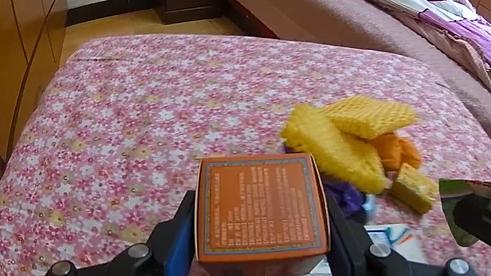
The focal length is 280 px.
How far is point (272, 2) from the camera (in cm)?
126.1
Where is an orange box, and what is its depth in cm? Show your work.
Position in the image: (261, 216)
Edges: (195, 220), (327, 213)
Size in the image = √((327 - 195)² + (220 - 213)²) = 132 px
Actual size ≈ 4.7 cm
Distance from the camera = focal length · actual size / size in the image = 280 · 4.7 / 132 = 10.0 cm
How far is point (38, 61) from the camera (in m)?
0.693
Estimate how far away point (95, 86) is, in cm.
25.2
